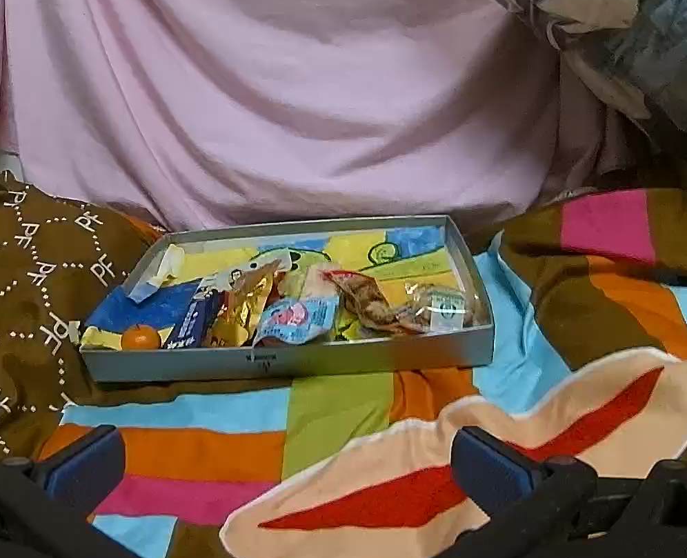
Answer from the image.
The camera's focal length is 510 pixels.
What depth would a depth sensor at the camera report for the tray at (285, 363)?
Around 39.0 centimetres.
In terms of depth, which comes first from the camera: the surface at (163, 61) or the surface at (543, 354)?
The surface at (543, 354).
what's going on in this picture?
a gripper is facing a shallow grey box holding a small orange fruit and some packaged snacks, set on a colourful patterned blanket with a pink cloth hanging behind it.
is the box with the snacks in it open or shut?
it's open at the top, so you can see what's inside.
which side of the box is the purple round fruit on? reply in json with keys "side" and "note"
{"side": "left", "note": "the round fruit is orange, not purple"}
